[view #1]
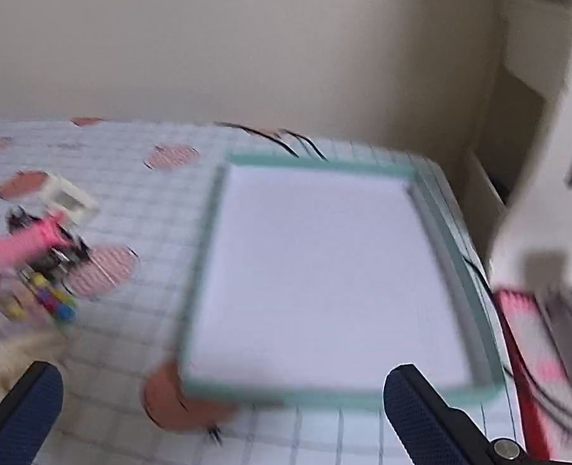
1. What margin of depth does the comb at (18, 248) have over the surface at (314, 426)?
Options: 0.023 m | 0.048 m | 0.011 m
0.048 m
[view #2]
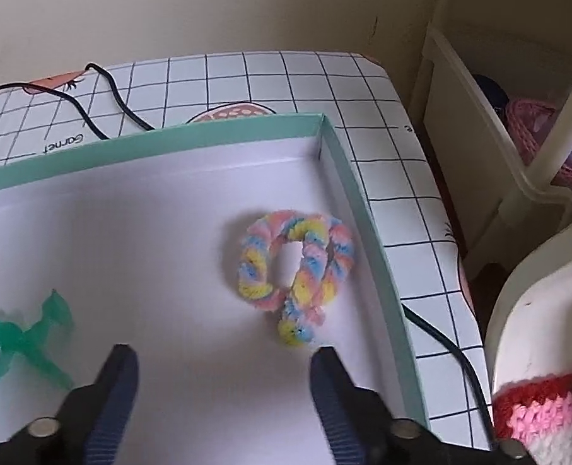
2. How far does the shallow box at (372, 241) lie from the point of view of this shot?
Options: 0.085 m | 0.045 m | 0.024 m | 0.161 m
0.161 m
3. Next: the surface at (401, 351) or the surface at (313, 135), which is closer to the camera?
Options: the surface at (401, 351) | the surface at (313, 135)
the surface at (401, 351)
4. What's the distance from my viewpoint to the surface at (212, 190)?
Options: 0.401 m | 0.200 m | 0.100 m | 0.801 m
0.200 m
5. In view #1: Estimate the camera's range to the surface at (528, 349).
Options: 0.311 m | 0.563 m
0.311 m
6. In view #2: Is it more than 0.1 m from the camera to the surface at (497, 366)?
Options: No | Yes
Yes
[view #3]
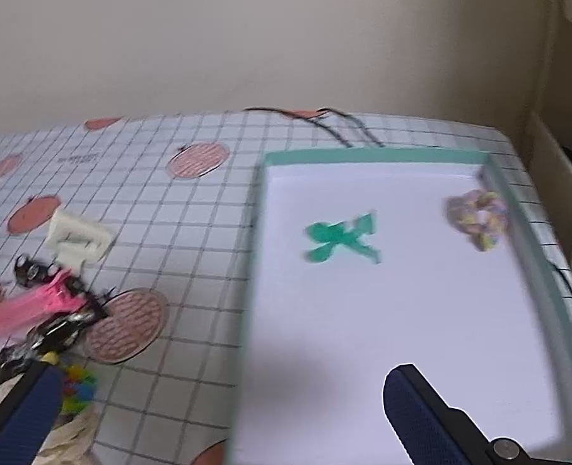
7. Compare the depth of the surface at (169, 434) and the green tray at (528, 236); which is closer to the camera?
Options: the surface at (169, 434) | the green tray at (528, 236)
the surface at (169, 434)
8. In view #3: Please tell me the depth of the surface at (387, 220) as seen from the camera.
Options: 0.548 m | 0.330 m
0.330 m
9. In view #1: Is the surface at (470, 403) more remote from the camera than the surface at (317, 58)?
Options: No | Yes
No
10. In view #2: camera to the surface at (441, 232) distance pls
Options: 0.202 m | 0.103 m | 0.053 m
0.202 m
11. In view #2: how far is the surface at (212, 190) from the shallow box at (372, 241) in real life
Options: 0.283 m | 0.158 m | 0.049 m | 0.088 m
0.088 m
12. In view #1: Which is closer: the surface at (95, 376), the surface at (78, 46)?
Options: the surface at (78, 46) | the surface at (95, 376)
the surface at (95, 376)
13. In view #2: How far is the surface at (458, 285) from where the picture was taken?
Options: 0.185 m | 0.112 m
0.185 m
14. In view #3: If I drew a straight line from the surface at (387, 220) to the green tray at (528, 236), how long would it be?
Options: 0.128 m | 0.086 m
0.128 m
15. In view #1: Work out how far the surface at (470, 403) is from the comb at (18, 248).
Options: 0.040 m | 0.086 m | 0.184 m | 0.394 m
0.394 m
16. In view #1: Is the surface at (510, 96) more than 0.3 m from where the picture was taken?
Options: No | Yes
Yes
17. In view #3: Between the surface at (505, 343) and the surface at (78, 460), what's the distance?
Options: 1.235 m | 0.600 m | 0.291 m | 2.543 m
0.291 m
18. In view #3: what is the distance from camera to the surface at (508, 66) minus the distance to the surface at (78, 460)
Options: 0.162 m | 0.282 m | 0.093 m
0.282 m
